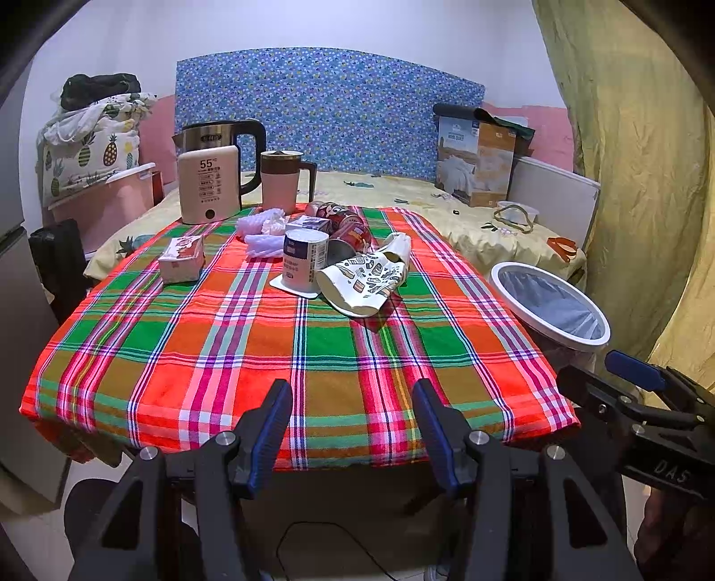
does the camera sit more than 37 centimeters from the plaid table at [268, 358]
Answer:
No
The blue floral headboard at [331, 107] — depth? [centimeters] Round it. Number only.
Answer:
124
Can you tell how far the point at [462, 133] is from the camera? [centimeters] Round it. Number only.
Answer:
118
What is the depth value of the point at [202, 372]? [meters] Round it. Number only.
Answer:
0.19
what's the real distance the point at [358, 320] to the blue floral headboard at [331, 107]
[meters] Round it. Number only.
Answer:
1.52
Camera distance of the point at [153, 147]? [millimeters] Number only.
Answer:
1057
